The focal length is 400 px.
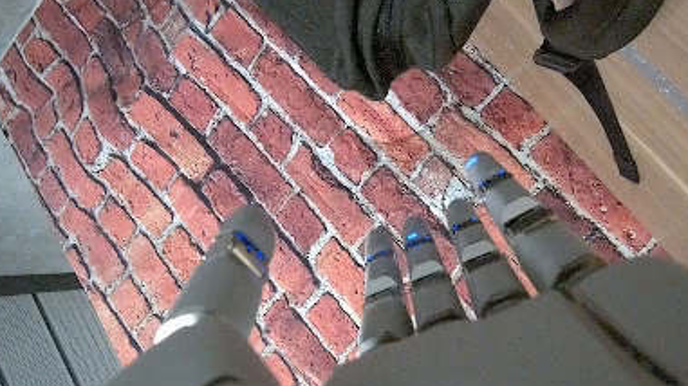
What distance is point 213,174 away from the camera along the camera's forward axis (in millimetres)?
758

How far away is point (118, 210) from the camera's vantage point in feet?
2.714

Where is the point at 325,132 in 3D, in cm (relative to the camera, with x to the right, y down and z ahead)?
(-2.7, -9.2, 69.3)

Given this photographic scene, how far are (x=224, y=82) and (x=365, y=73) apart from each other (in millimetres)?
525

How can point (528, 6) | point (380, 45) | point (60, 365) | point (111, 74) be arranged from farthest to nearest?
point (60, 365)
point (111, 74)
point (528, 6)
point (380, 45)

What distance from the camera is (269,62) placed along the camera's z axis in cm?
72.6

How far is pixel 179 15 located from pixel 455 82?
1.725ft

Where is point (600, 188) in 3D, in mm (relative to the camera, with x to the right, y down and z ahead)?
(358, -6, 529)

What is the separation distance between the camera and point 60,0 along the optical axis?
99.2 cm

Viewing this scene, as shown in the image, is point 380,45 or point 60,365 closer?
point 380,45

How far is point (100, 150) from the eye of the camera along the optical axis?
833 mm

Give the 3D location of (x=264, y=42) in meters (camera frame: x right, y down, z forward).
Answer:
(-0.132, -0.236, 0.728)

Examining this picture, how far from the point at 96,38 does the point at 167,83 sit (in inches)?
11.04

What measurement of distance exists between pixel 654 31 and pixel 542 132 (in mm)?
318

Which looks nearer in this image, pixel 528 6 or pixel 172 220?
pixel 528 6

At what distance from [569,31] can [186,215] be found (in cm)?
68.8

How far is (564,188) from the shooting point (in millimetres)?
546

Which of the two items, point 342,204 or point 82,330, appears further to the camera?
point 82,330

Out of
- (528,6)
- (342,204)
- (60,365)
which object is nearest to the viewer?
(528,6)

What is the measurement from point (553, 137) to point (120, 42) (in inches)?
33.78

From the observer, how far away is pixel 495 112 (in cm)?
59.8

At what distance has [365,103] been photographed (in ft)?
2.201

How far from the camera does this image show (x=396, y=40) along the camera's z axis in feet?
0.895
